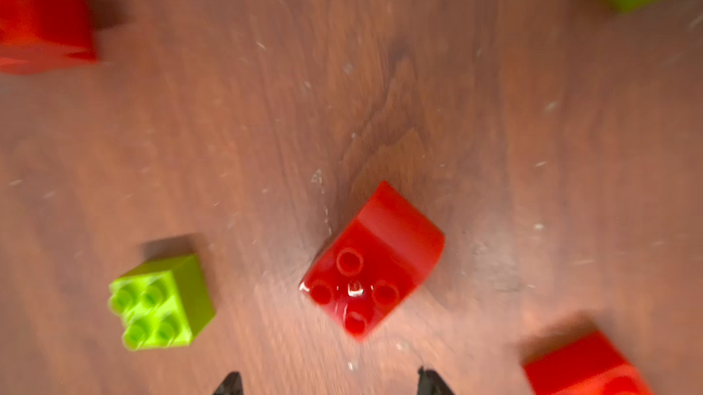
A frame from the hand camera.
Which side of the lime green brick @ column 161, row 300 would you tap to send it toward the middle of the picture, right or left?
left
After a quarter turn to the right, which edge would the lime green brick @ column 161, row 300 be closer to, the top or bottom?
top
